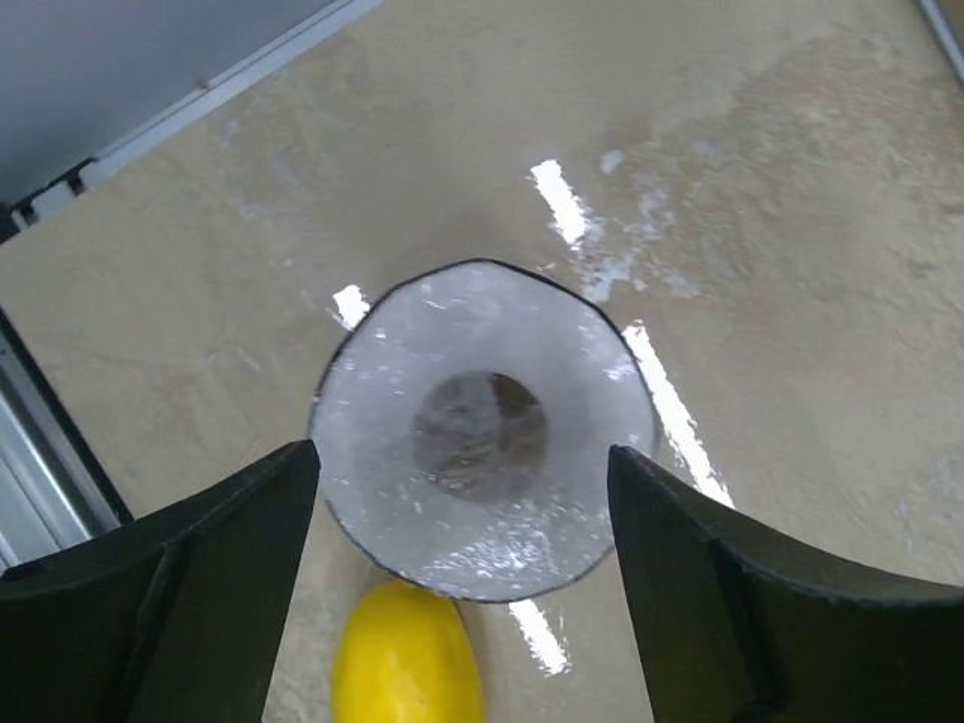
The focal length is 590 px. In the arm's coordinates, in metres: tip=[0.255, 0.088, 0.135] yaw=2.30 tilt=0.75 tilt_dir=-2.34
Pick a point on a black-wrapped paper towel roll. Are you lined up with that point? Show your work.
Black-wrapped paper towel roll: pixel (482, 430)
Spot straight below the gripper: (466, 446)
Error right in the image ≈ 0.005 m
Error up in the image ≈ 0.005 m
Image right, in the arm's axes = (cos(yaw), sin(yaw)) = (cos(2.30), sin(2.30)) = (-0.666, 0.746)
Image up, in the arm's axes = (-sin(yaw), cos(yaw)) = (-0.746, -0.666)
Move = error right * image right + error up * image up = 0.005 * (-0.666, 0.746) + 0.005 * (-0.746, -0.666) = (-0.007, 0.000) m
New position = tip + move = (0.255, 0.088) + (-0.007, 0.000) = (0.248, 0.088) m
Distance to move = sqrt((-0.007)^2 + 0.000^2) = 0.007 m
Lined up (within 0.02 m)? 0.007 < 0.02, so yes
